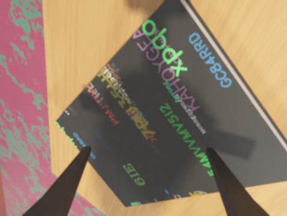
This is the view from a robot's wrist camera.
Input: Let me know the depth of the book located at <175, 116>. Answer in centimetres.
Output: Close to 15.5 cm.
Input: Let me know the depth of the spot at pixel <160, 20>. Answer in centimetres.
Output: Close to 12.8 cm.
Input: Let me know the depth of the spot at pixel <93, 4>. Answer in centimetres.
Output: Close to 16.4 cm.
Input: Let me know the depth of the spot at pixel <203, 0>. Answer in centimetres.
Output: Close to 12.3 cm.
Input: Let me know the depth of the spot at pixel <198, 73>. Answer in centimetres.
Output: Close to 13.1 cm.
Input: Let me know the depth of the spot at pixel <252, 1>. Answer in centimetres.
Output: Close to 11.0 cm.
